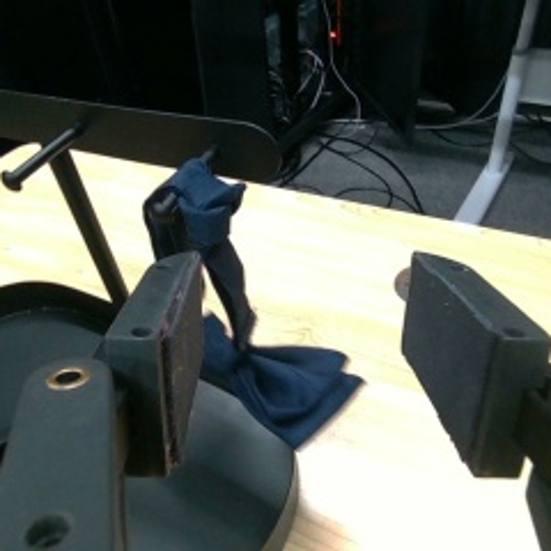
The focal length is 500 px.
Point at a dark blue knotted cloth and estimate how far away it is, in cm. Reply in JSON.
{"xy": [290, 382], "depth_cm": 20.5}
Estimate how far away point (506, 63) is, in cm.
165.5
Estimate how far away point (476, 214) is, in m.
1.414
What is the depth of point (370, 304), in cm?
36.3
